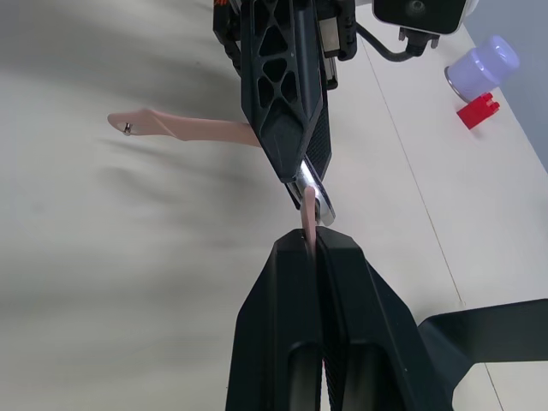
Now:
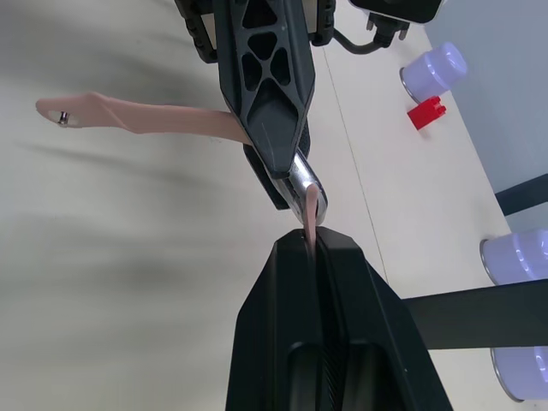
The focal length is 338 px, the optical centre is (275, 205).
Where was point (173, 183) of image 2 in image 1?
[229, 183]
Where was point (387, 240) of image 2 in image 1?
[446, 241]
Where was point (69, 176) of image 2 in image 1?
[134, 177]
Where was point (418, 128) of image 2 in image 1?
[469, 127]
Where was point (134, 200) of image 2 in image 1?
[194, 199]
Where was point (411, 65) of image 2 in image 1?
[456, 63]
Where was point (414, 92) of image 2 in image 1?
[462, 91]
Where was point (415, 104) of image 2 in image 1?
[464, 102]
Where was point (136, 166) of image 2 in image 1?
[194, 167]
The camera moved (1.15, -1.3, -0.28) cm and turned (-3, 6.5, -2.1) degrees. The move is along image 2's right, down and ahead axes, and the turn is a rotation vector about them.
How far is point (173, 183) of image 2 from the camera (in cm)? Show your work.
Match in image 1: (229, 183)
Lens distortion: small
With the camera's turn undone = (229, 183) rotated by (3, -6.5, 2.1) degrees = (190, 162)
Disparity in y = 162 - 183 = -21 px
Pixels from centre = 162 - 205 = -43 px
Depth = (focal length * move down - pixels from centre * move ahead) / disparity = (338 * (-1.3) - (-43) * (-0.28)) / (-21) = (-439.4 - 12.04) / (-21) = -451.44 / (-21) = 21.5 cm
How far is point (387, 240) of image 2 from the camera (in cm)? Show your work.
Match in image 1: (446, 241)
Lens distortion: small
With the camera's turn undone = (446, 241) rotated by (3, -6.5, 2.1) degrees = (399, 227)
Disparity in y = 227 - 240 = -13 px
Pixels from centre = 227 - 205 = 22 px
Depth = (focal length * move down - pixels from centre * move ahead) / disparity = (338 * (-1.3) - 22 * (-0.28)) / (-13) = (-439.4 - (-6.16)) / (-13) = -433.24 / (-13) = 33.3 cm
